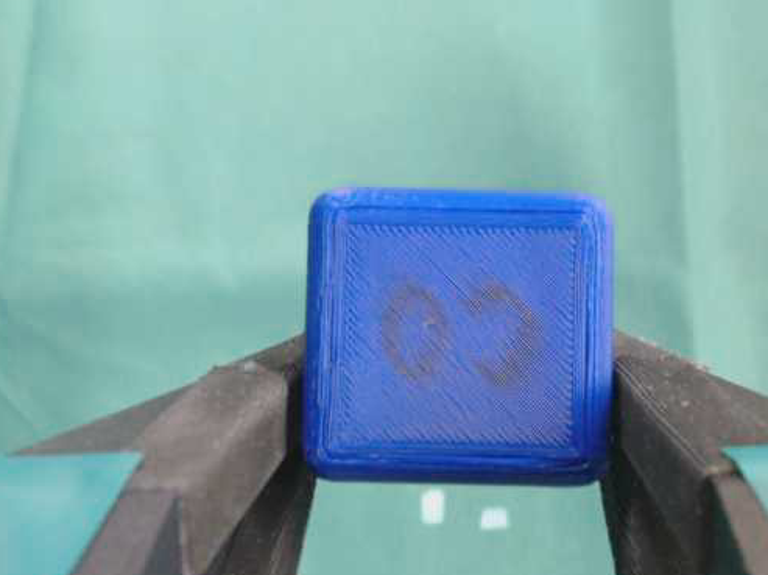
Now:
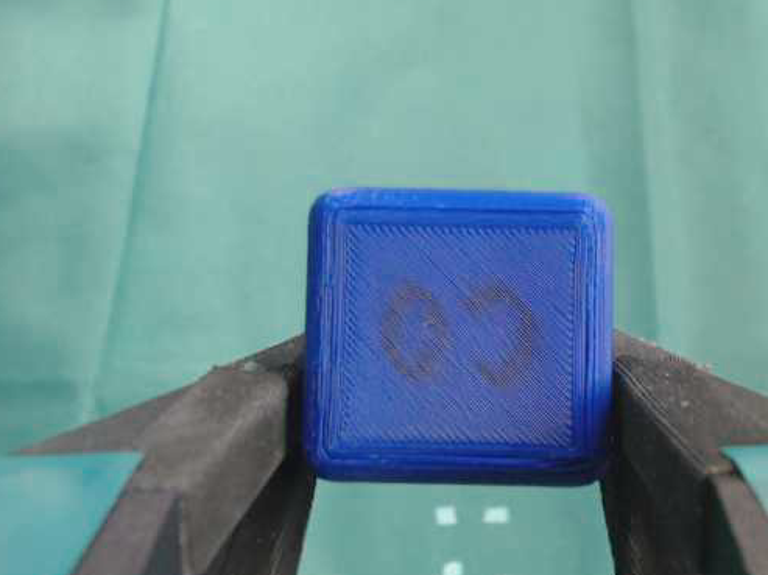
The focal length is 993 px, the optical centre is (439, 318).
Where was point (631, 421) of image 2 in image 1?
on the gripper
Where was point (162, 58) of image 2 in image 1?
out of view
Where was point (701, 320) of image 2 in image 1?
[734, 192]
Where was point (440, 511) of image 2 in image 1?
hidden
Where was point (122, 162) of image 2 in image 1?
[19, 2]
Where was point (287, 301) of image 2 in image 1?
[225, 173]
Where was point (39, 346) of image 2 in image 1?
out of view
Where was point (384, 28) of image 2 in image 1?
out of view
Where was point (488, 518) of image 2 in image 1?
hidden
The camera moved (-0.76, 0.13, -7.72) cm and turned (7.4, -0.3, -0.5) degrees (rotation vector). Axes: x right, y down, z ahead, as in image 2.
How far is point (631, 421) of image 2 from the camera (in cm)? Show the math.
Same point in image 1: it moves with the camera, so can't triangulate
Estimated depth ≈ 13.4 cm
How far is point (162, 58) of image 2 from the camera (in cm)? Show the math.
Same point in image 1: out of view, so can't triangulate
Estimated depth ≈ 48.3 cm
